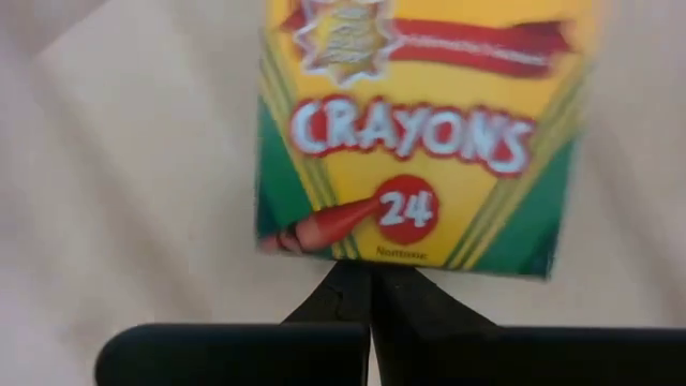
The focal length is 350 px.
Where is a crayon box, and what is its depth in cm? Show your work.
Location: (413, 135)
Edge pixels: (260, 115), (575, 139)
Size in the image = sqrt((575 - 260)**2 + (139 - 115)**2) = 316 px
Actual size ~ 6.5 cm
Depth = focal length * actual size / size in the image = 350 * 6.5 / 316 = 7.2 cm
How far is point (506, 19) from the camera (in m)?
0.067
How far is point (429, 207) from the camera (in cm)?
7.3
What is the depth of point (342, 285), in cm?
7.4
